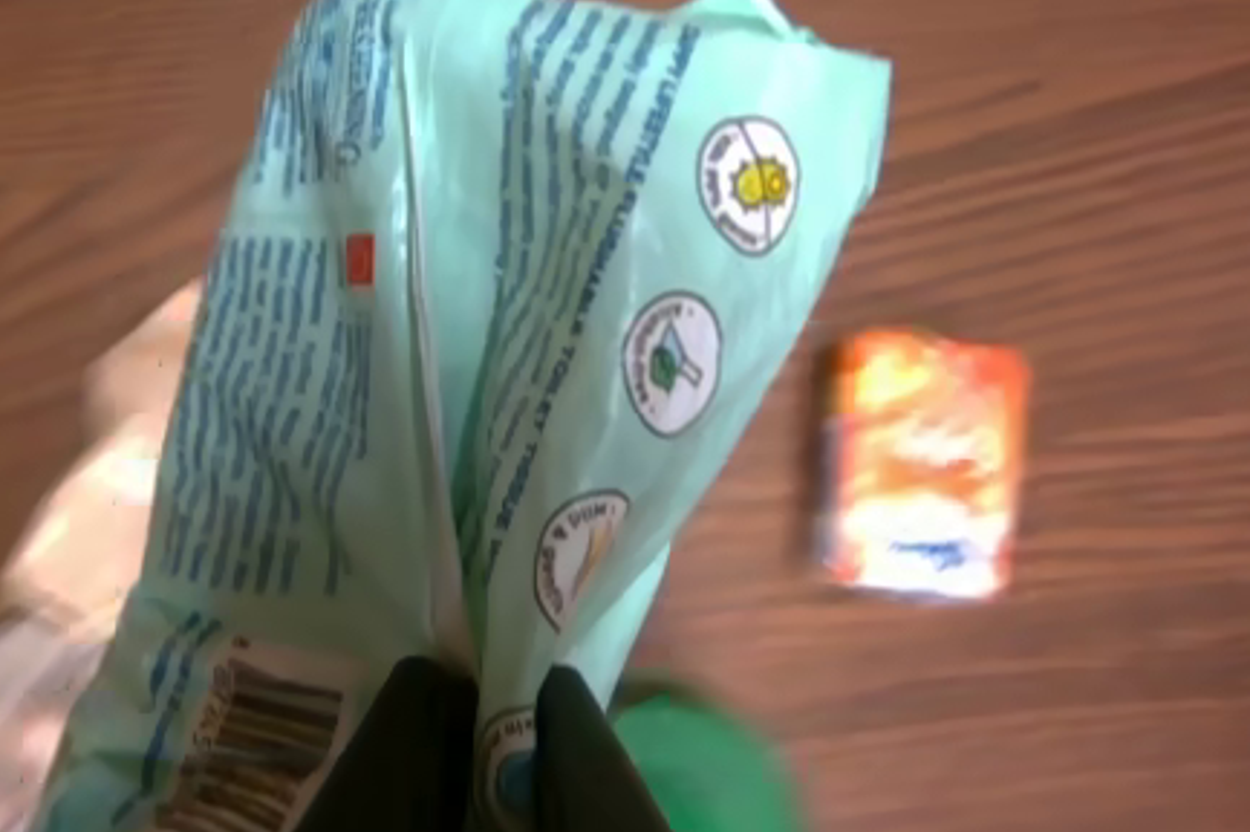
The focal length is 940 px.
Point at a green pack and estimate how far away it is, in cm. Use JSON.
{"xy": [558, 177], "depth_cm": 9.4}
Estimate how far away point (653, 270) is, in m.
0.091
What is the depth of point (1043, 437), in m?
0.308
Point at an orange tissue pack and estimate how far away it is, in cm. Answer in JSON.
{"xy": [925, 426], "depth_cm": 27.5}
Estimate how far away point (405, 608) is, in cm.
9.2
